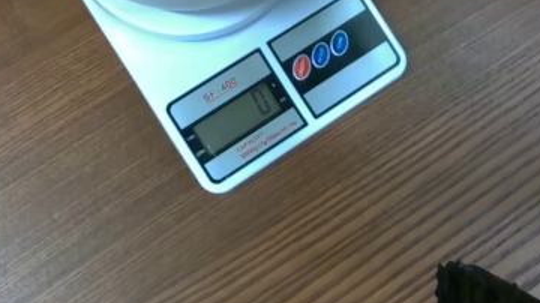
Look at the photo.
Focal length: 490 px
<question>Please report the distance between the fingertips and the white scale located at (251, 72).</question>
<answer>21 centimetres</answer>
